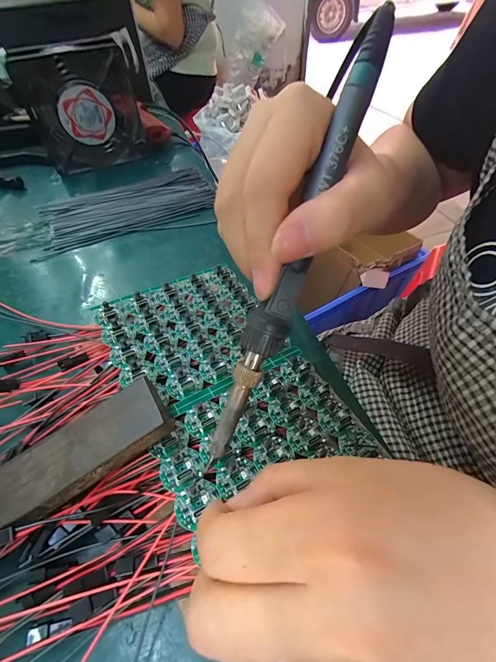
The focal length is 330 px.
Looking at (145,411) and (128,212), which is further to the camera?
(128,212)

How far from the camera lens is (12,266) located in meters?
0.31

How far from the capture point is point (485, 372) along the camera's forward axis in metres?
0.17

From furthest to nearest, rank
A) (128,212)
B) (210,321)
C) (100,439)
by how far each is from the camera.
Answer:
1. (128,212)
2. (210,321)
3. (100,439)

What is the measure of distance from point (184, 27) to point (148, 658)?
1.57m

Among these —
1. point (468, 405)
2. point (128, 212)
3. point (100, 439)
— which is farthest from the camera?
point (128, 212)

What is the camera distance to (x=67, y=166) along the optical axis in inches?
16.16

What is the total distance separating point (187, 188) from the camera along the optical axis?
374mm

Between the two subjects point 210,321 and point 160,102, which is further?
point 160,102

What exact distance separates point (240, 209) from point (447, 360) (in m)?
0.15

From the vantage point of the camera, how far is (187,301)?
23.9 centimetres

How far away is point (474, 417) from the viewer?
0.18 metres

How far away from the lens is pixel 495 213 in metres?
0.17

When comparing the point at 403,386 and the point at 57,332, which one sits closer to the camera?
the point at 57,332

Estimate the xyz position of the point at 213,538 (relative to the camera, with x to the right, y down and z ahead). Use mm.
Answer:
(-11, 65, 102)

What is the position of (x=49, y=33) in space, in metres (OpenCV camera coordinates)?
(-0.303, -0.455, 0.497)

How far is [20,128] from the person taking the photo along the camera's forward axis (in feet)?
1.45

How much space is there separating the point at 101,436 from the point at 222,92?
130.6cm

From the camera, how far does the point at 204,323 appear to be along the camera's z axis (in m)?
0.23

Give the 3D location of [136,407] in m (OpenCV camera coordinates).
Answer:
(-0.056, 0.039, 0.164)

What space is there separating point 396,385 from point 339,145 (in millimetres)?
250

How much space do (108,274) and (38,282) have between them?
0.06 metres

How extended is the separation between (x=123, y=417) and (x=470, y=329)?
0.18 meters
